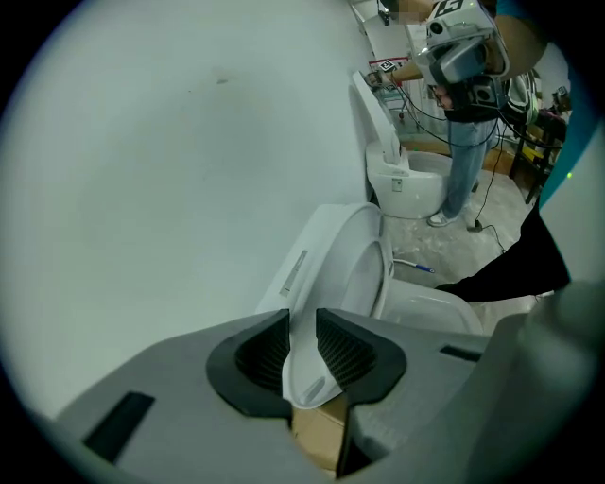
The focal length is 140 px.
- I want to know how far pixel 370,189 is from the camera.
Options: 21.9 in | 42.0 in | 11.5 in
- 42.0 in
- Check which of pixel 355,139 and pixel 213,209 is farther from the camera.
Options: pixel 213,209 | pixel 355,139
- pixel 355,139
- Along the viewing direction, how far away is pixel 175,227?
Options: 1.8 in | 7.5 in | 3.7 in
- 7.5 in
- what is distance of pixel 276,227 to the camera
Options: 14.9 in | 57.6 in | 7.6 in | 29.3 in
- 14.9 in
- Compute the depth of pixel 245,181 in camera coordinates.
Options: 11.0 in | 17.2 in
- 11.0 in
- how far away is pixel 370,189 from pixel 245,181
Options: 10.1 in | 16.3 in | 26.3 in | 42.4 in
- 42.4 in
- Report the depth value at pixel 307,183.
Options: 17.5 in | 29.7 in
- 17.5 in
